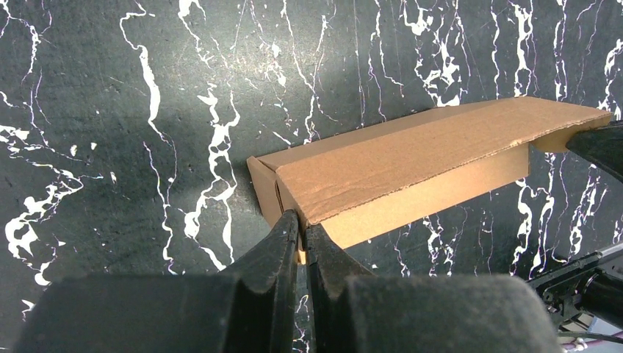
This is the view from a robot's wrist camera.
Q: Looking at this photo, what's the depth of the surface at (31, 219)?
a. 11.5 in
b. 8.1 in
A: b. 8.1 in
Q: Compute the depth of the surface at (159, 15) in camera coordinates.
a. 8.2 in
b. 3.9 in
c. 1.9 in
d. 16.9 in
A: a. 8.2 in
Q: I'm checking: the surface at (516, 17) further than 7.4 in from the camera?
a. Yes
b. No
A: a. Yes
Q: What's the additional depth of the surface at (427, 79) compared with the surface at (113, 198)?
a. 5.9 in
b. 2.8 in
A: b. 2.8 in
Q: Has the surface at (243, 192) got more than 6 in of space between it and the camera?
a. Yes
b. No
A: a. Yes
Q: Determine whether the surface at (277, 149) is positioned at a distance of less than 15 in from the camera.
a. Yes
b. No
A: a. Yes
Q: I need the actual distance from the surface at (31, 219) to the surface at (427, 79), not the on-screen one.
a. 19.3 in
b. 12.9 in
c. 8.6 in
d. 5.8 in
A: b. 12.9 in
